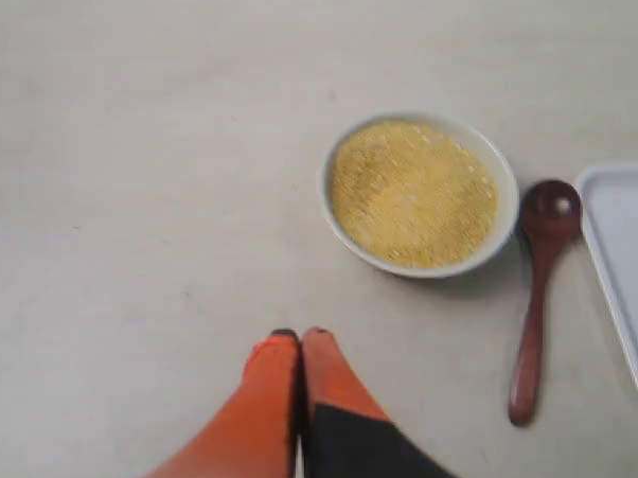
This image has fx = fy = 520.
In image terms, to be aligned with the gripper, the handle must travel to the left.
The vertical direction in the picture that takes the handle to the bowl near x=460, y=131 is up.
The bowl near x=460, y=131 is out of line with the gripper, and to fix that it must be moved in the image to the left.
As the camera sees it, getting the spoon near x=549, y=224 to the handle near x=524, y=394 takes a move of 39mm left, 102mm down and 50mm back.
